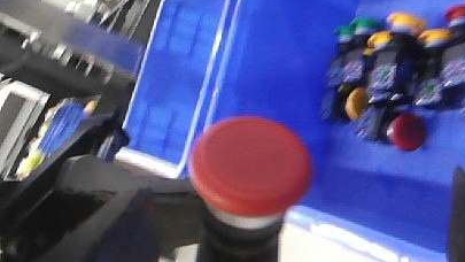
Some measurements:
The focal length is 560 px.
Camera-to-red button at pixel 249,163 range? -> 17.1 centimeters
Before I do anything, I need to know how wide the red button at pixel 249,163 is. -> 3.7 centimeters
